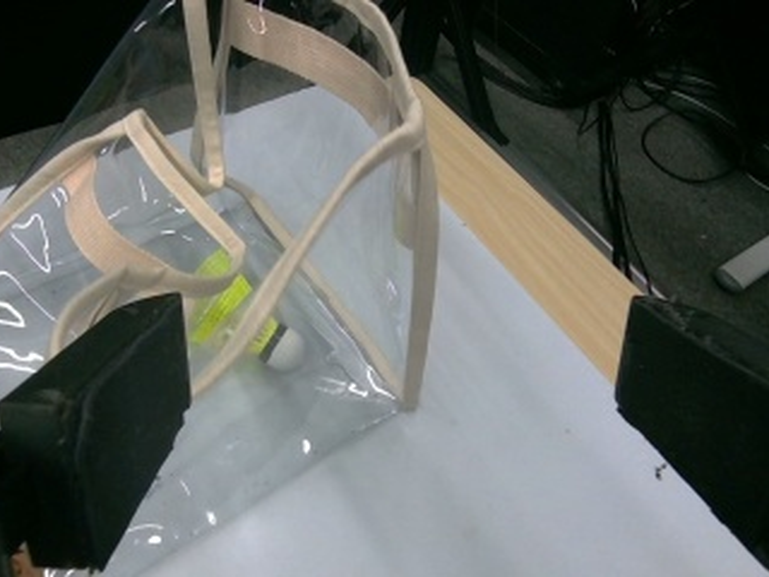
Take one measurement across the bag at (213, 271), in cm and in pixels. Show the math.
Actual size ≈ 25.0 cm
Edges: (53, 140), (390, 415)
Size in the image = √((390 - 53)² + (415 - 140)²) = 435 px
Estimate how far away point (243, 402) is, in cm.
32.2
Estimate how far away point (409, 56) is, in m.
1.445
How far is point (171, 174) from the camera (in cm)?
26.7
